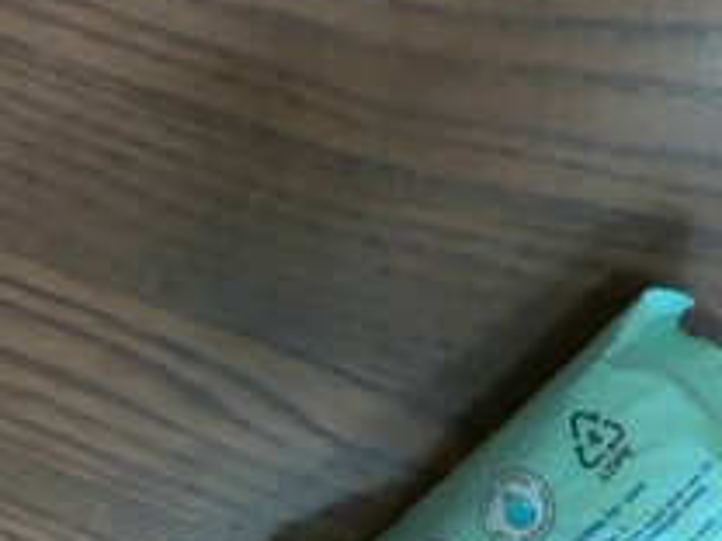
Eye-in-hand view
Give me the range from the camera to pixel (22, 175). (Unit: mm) approximately 224 millimetres
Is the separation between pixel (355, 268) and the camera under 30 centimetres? yes
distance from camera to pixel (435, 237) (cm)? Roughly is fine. approximately 21 centimetres
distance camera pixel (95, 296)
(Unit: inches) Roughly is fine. approximately 9 inches
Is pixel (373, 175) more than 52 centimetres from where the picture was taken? no
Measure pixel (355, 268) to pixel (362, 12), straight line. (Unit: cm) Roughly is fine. approximately 5 centimetres
